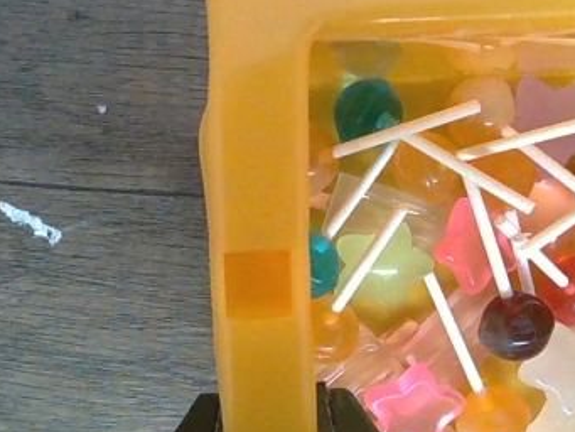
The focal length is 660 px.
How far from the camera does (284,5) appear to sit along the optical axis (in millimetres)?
65

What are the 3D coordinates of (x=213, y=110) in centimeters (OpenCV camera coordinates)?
(-0.7, -1.1, 6.5)

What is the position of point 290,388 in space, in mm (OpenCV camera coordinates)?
(0, 19, 72)

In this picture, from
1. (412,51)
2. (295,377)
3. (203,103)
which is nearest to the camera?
(295,377)

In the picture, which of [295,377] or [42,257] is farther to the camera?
[42,257]

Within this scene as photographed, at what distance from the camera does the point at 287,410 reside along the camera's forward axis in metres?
0.073

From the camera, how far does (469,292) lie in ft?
0.457

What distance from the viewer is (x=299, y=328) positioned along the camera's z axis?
0.233 ft

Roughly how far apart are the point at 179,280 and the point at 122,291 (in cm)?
1.3

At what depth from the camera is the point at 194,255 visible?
0.146 metres

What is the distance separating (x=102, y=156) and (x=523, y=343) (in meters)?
0.096

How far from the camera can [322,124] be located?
0.133 metres

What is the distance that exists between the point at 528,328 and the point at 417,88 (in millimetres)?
53

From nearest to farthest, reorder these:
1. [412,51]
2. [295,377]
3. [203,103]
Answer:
[295,377] → [412,51] → [203,103]

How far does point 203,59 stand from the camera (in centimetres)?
14.1

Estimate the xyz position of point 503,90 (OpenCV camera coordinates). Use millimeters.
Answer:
(44, -26, 134)

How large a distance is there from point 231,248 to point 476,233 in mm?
83

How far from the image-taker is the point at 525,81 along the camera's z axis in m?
0.136

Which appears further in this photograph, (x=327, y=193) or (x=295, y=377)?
(x=327, y=193)

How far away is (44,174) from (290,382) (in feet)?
0.297

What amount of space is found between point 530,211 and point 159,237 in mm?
79

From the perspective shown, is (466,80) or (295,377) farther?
(466,80)

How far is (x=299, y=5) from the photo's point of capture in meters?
0.065
